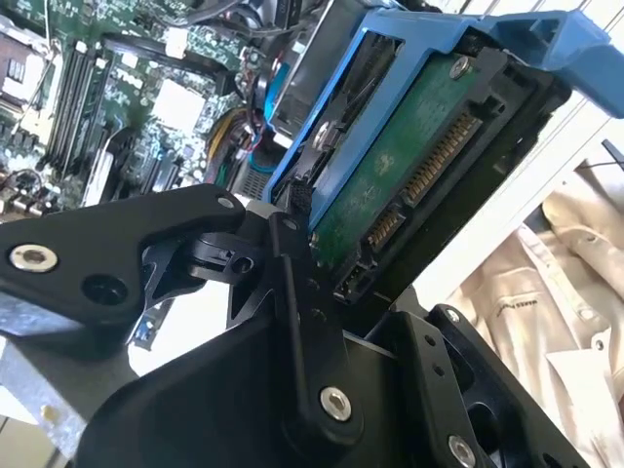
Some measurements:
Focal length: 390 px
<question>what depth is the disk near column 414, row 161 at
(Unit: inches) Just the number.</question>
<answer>3.9</answer>
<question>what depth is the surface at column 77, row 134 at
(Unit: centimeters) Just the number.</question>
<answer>40.0</answer>
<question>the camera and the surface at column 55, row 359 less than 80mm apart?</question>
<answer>Yes</answer>
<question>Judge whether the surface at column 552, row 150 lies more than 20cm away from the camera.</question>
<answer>Yes</answer>
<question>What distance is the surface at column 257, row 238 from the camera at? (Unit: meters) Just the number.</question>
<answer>0.111</answer>
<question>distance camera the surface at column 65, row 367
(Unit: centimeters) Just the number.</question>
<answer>6.1</answer>
